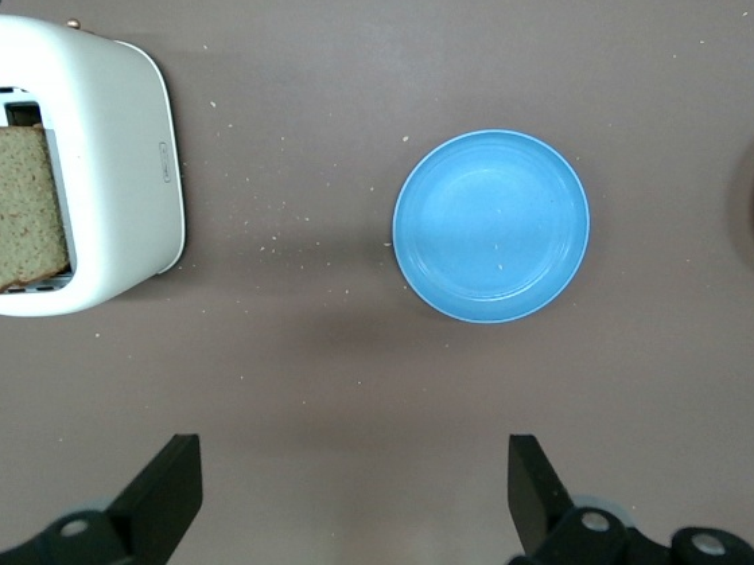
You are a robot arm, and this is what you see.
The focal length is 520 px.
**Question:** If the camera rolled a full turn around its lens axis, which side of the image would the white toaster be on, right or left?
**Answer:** left

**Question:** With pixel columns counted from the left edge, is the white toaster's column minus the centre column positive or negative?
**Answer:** negative

